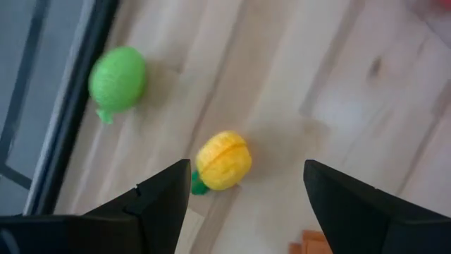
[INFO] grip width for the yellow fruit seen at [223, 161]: 5 centimeters.
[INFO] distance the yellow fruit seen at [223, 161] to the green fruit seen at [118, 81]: 13 centimeters.
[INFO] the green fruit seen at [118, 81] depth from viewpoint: 22 centimeters.
